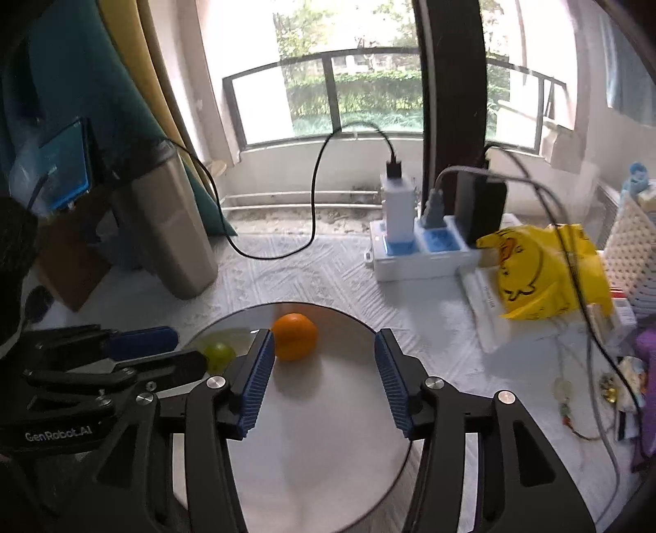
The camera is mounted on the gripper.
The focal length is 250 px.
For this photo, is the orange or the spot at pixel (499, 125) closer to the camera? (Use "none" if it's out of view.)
The orange.
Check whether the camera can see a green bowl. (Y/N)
N.
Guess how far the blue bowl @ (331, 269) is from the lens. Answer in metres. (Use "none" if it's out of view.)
none
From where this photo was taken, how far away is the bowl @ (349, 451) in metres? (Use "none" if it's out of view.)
Approximately 0.124 metres.
